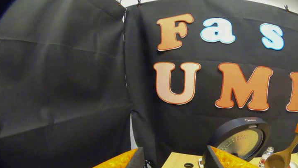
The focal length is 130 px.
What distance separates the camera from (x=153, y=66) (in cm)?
92.7

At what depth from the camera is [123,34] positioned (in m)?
1.026

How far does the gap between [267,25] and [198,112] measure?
880mm

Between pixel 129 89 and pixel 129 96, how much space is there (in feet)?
0.192

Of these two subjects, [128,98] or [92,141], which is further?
[128,98]

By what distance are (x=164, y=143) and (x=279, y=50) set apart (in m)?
1.198

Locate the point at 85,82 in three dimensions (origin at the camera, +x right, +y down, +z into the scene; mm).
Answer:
(-356, -16, 673)

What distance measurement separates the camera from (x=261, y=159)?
36.7 cm

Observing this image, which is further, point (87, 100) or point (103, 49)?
point (103, 49)

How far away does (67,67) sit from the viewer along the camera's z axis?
568 millimetres

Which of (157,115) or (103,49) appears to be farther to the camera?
(157,115)

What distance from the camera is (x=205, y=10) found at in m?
0.753

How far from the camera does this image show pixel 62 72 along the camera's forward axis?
1.777ft

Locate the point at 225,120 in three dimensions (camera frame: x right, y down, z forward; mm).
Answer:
(469, 256, 690)

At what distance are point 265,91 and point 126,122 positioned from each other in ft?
3.313

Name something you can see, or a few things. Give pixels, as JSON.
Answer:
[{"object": "wooden spoon", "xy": [280, 158]}]

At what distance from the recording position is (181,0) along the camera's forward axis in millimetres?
834

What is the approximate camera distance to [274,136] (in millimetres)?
510
